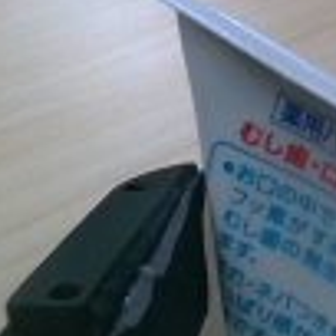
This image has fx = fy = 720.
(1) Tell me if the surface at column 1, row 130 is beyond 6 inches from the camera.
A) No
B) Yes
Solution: B
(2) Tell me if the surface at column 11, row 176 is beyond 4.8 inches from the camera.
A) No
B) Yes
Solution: B
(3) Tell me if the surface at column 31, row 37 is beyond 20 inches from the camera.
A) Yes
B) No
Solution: B
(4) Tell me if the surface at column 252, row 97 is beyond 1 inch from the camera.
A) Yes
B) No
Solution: A
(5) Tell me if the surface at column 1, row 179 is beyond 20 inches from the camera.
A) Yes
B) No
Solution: B
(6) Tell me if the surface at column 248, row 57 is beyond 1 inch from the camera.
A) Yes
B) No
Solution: A
